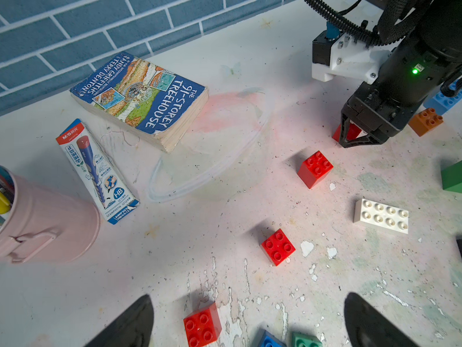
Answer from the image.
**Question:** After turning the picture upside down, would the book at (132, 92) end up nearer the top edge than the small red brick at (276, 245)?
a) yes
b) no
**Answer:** b) no

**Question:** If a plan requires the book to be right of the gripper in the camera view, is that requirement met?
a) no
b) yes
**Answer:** a) no

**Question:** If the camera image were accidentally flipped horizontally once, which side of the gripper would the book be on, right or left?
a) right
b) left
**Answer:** a) right

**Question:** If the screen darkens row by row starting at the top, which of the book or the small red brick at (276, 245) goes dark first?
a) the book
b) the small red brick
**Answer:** a) the book

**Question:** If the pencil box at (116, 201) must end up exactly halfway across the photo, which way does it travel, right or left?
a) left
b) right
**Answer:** b) right

